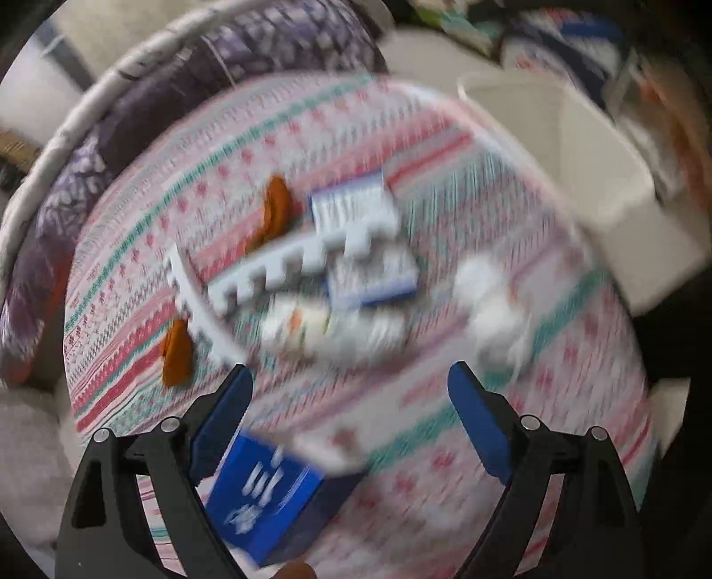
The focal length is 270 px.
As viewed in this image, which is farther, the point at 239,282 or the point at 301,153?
the point at 301,153

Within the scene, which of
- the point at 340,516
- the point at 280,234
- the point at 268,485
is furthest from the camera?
the point at 280,234

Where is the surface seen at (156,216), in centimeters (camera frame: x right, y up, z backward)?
(-21.9, 8.9, -24.5)

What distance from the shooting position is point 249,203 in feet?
0.738

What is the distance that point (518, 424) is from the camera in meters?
0.065

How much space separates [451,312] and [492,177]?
12.0 cm

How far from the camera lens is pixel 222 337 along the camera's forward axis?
18.0cm

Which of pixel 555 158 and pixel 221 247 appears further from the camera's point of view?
pixel 555 158

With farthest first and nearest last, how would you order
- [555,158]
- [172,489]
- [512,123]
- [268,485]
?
1. [555,158]
2. [512,123]
3. [268,485]
4. [172,489]

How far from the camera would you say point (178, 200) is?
0.243 m

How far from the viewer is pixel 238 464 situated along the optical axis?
0.403 feet

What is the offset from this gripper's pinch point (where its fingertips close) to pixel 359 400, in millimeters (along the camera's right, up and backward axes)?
(6, -31, -32)

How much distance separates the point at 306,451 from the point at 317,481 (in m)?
0.042

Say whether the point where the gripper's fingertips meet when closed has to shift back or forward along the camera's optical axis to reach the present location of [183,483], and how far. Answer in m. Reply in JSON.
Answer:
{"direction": "back", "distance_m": 0.086}

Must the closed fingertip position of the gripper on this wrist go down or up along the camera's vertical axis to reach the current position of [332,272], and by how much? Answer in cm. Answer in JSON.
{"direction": "up", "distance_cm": 4.9}

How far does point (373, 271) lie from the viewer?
6.56 inches

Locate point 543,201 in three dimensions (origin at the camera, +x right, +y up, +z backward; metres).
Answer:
(0.158, 0.077, -0.173)

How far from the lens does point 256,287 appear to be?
17.9 centimetres

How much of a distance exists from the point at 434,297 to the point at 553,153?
0.407 metres

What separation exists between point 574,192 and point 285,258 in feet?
1.548

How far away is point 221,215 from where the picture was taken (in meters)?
0.228

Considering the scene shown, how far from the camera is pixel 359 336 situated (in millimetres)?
146

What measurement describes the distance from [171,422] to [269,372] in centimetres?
11.5

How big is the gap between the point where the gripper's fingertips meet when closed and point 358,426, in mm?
55

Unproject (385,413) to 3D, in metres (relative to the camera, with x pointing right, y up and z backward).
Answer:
(0.022, -0.073, -0.157)

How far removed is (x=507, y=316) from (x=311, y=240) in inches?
4.80

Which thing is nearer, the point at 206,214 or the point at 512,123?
the point at 206,214
